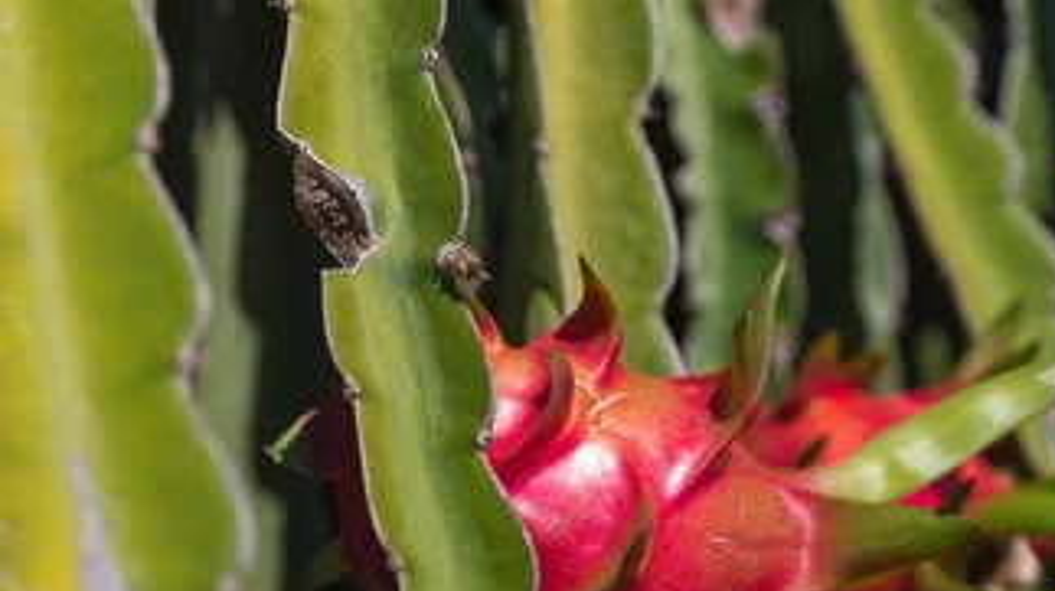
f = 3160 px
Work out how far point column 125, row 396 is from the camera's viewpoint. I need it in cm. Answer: Maybe 56.2 centimeters.
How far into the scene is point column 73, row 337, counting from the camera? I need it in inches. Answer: That's 22.4 inches.
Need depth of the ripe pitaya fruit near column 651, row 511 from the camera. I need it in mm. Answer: Depth: 622 millimeters.
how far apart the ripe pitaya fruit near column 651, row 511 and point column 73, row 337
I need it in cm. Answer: Close to 12.1 centimeters.
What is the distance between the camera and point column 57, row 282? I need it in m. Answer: It's about 0.576 meters away.
